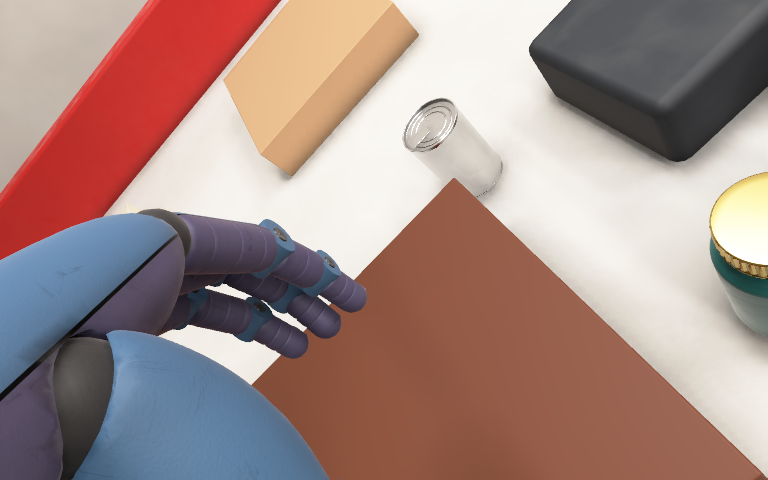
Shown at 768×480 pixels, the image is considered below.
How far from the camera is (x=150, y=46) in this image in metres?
1.170

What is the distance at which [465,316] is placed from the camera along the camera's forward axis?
1.271ft

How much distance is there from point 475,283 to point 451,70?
15.77 inches

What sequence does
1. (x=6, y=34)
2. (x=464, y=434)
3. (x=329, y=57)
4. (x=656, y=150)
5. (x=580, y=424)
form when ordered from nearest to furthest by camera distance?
(x=580, y=424)
(x=464, y=434)
(x=656, y=150)
(x=329, y=57)
(x=6, y=34)

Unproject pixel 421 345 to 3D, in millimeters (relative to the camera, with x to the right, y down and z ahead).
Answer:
(30, 83, 401)

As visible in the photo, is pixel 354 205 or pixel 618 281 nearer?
pixel 618 281

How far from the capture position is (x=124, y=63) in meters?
1.169

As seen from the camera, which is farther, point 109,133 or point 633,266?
point 109,133

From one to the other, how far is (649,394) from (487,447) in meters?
0.106

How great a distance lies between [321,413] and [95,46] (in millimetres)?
1610

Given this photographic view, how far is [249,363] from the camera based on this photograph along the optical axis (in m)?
0.691

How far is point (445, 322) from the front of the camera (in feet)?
1.301

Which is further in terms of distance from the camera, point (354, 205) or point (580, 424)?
point (354, 205)

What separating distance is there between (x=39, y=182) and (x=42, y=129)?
0.540 metres

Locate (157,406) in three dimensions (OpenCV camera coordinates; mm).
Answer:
(-34, 25, 77)

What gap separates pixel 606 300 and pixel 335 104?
519 millimetres

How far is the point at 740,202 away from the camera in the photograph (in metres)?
0.283

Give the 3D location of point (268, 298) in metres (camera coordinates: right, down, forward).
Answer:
(-0.048, 0.024, 0.211)

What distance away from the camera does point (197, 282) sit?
170 millimetres

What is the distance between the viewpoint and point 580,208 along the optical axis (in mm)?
480

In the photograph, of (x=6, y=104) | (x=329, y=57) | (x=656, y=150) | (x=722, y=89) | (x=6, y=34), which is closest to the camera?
(x=722, y=89)

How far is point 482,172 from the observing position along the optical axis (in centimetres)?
53.9

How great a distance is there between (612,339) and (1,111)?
1.894 m
